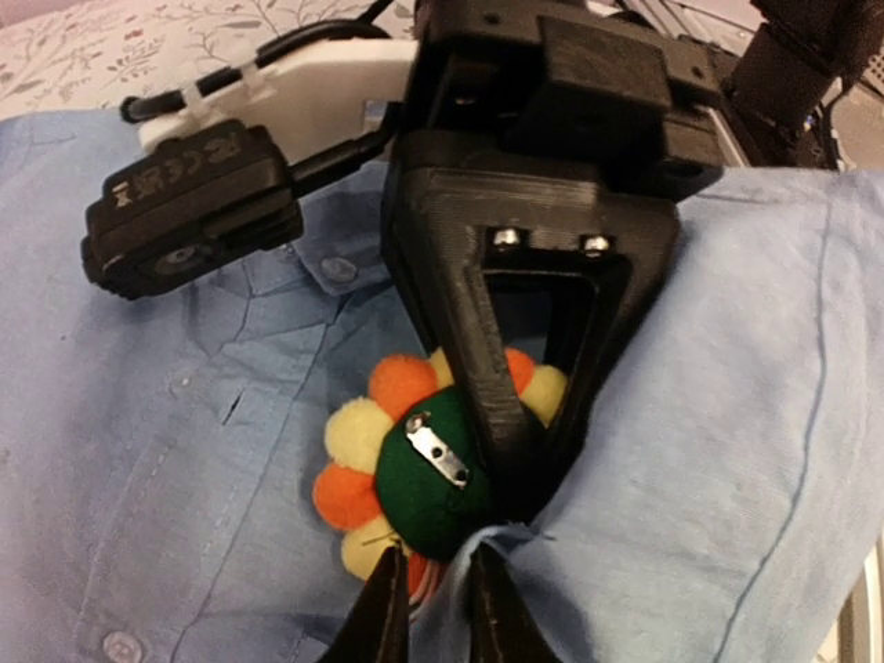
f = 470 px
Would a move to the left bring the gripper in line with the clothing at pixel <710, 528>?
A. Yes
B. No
B
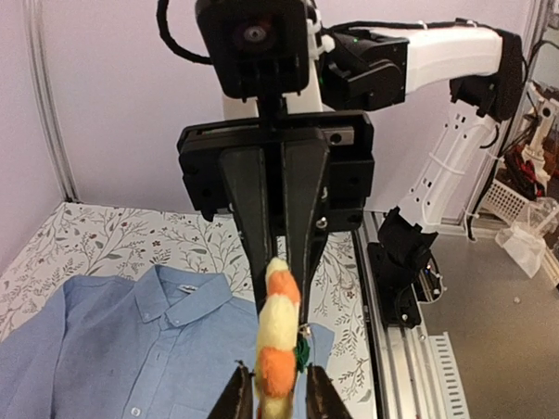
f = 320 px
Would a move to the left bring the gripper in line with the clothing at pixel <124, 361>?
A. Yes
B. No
A
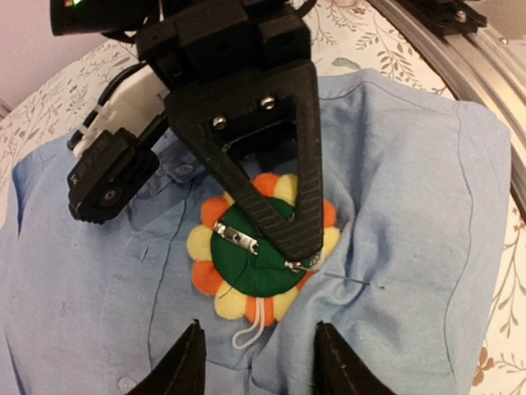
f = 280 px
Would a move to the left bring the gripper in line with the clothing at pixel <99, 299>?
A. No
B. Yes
B
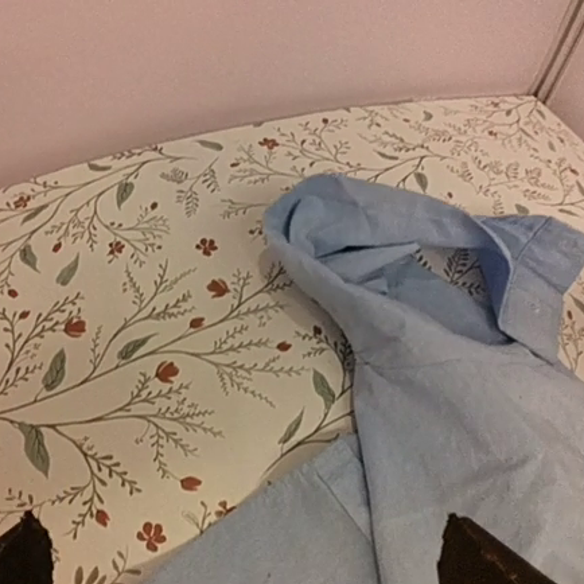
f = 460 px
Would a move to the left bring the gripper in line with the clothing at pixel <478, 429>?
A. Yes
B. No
B
